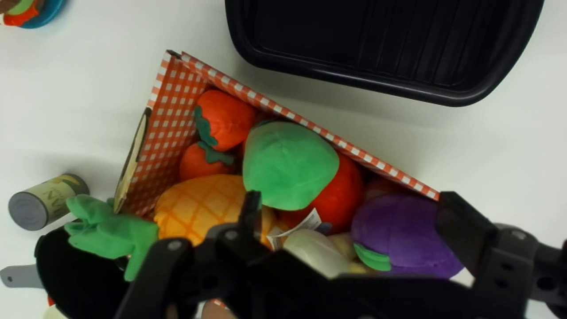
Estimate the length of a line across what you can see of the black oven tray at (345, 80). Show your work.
Actual span ≈ 24.0 cm
Edge pixels: (238, 53), (522, 53)
Apparent span = 522 − 238 = 284 px
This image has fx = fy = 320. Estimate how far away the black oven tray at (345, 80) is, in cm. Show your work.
Distance from the camera = focal length × actual span ÷ apparent span = 320 × 24.0 ÷ 284 = 27.0 cm
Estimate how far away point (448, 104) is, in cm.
28.8
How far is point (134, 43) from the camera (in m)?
0.33
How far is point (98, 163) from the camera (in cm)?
37.4
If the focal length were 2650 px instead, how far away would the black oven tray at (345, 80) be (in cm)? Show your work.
Distance from the camera = focal length × actual span ÷ apparent span = 2650 × 24.0 ÷ 284 = 223.9 cm
